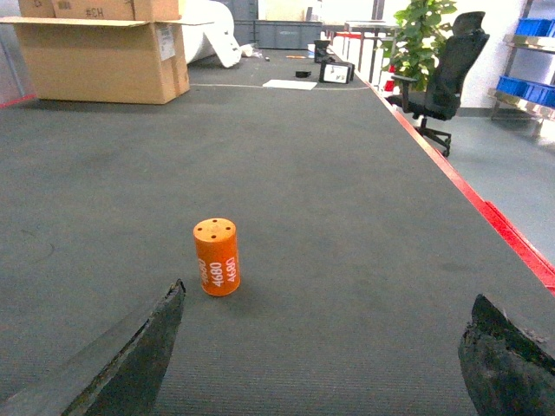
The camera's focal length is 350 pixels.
Question: Estimate the distance from the camera to the orange cap.
Answer: Close to 37.2 cm.

Question: The orange cap — how wide is it in reality?
Answer: 4.4 cm

Question: longest dimension the orange cap
Answer: About 9.0 cm, I think.

